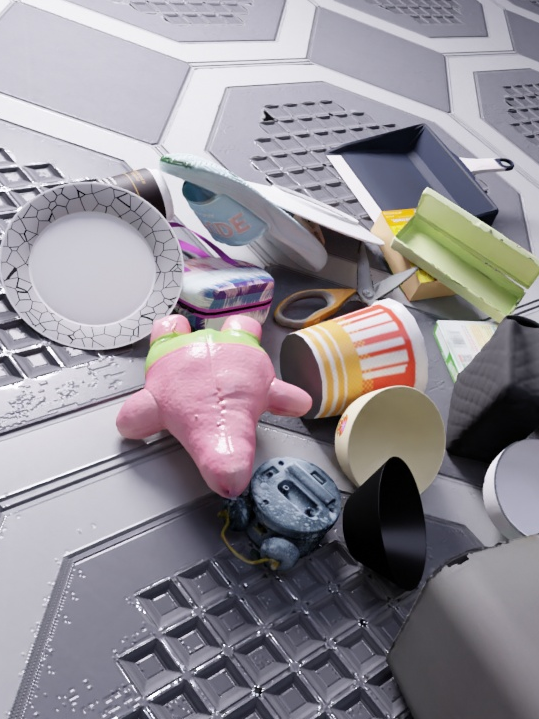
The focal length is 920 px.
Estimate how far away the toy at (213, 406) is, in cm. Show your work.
Endpoints: (154, 322), (305, 414)
Real size ≈ 17.1 cm
Apparent size = √((305 − 154)² + (414 − 322)²) = 177 px
Depth = focal length × real size ÷ apparent size = 920 × 17.1 ÷ 177 = 88.9 cm
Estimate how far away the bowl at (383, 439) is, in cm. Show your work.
Endpoints: (334, 439), (445, 439)
Real size ≈ 11.4 cm
Apparent size = 445 − 334 = 111 px
Depth = focal length × real size ÷ apparent size = 920 × 11.4 ÷ 111 = 94.5 cm
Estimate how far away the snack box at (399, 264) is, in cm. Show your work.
Endpoints: (388, 210), (430, 299)
Real size ≈ 13.5 cm
Apparent size = √((430 − 388)² + (299 − 210)²) = 98 px
Depth = focal length × real size ÷ apparent size = 920 × 13.5 ÷ 98 = 126.7 cm
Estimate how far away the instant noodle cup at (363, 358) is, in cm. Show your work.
Endpoints: (282, 379), (424, 339)
Real size ≈ 16.0 cm
Apparent size = √((424 − 282)² + (379 − 339)²) = 148 px
Depth = focal length × real size ÷ apparent size = 920 × 16.0 ÷ 148 = 99.5 cm
